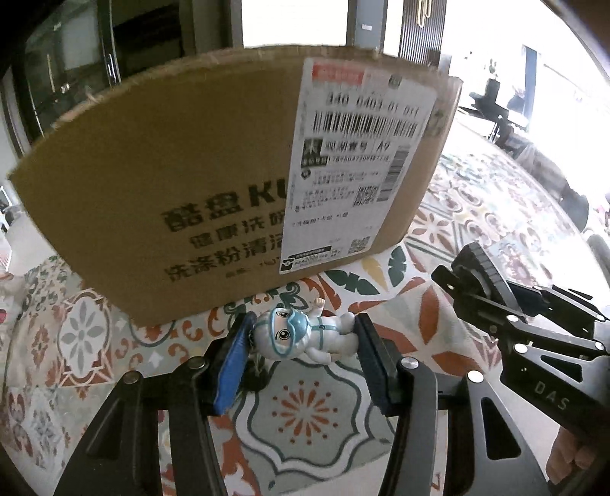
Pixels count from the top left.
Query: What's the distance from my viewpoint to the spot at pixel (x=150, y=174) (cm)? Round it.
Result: 7 cm
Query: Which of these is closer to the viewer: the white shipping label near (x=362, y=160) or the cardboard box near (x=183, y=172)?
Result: the cardboard box
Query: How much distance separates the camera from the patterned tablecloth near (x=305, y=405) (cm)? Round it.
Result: 13 cm
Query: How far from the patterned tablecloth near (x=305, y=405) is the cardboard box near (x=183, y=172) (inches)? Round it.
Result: 6 in
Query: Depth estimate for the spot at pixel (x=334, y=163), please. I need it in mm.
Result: 101 mm
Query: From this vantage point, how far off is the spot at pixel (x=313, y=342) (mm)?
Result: 106 mm
